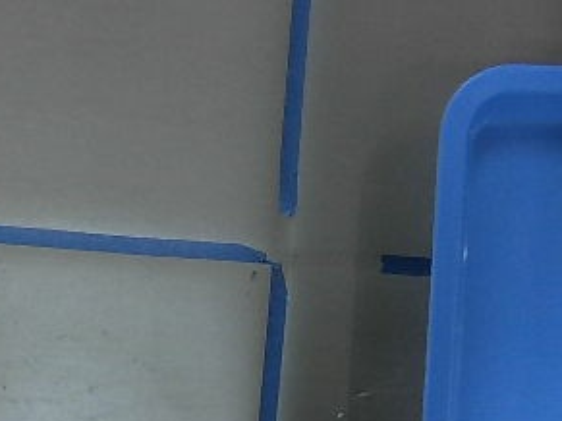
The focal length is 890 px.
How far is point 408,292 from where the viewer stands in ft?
1.653

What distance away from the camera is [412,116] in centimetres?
50.7

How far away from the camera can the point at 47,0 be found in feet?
1.654

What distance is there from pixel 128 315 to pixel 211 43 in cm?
15.9

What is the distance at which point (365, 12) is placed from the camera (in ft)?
1.669

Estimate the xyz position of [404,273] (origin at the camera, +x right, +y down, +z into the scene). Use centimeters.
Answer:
(6.9, 3.5, 50.4)

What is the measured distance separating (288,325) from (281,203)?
0.069m

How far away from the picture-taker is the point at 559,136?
1.662 ft

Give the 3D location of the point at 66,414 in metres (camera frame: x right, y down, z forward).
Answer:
(-0.122, 0.116, 0.496)

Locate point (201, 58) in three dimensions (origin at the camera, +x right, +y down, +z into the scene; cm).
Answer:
(-4.4, -8.4, 50.6)

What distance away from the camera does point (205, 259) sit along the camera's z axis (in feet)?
1.645

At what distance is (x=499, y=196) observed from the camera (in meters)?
0.504

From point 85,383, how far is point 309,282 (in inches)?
5.49

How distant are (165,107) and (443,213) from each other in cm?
16.4

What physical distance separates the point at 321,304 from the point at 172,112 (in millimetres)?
136

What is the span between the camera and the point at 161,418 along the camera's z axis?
498mm

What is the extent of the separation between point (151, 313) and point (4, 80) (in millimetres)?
155

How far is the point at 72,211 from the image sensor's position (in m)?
0.501
